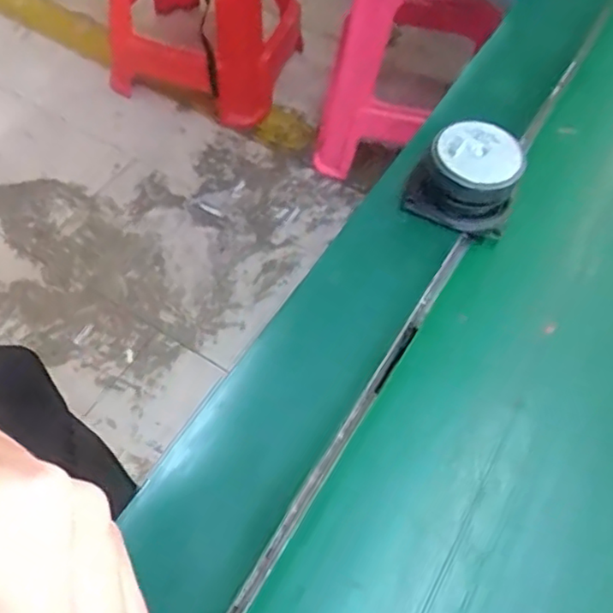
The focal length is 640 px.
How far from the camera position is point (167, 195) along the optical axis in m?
1.262

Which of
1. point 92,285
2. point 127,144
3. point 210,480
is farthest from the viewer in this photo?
point 127,144

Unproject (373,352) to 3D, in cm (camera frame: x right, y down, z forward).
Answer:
(2.9, 2.0, 27.7)

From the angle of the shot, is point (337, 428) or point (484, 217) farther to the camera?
point (484, 217)

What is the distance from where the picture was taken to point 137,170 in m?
1.284

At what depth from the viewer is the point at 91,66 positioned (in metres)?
1.420

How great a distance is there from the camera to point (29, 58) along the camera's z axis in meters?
1.449

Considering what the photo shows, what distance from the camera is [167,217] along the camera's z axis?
122.6cm

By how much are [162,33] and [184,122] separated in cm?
28.9

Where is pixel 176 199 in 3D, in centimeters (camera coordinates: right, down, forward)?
(-25.3, -21.0, 125.7)

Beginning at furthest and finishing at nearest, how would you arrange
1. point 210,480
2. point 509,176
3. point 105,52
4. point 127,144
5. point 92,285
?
point 105,52 > point 127,144 > point 92,285 > point 509,176 > point 210,480

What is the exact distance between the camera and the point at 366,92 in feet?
3.927

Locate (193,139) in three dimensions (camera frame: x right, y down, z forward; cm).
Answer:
(-23.3, -34.2, 132.5)

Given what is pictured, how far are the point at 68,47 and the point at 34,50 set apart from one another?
7.5 cm

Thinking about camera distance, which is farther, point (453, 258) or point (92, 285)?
point (92, 285)

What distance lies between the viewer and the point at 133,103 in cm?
138.1

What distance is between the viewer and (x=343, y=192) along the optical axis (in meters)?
1.273

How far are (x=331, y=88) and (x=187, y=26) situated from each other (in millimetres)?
429

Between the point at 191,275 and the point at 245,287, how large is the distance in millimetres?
102

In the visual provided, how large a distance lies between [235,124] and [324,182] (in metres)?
0.223

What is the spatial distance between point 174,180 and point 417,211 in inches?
40.61

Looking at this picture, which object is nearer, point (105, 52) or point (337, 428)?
point (337, 428)

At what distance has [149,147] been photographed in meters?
1.304
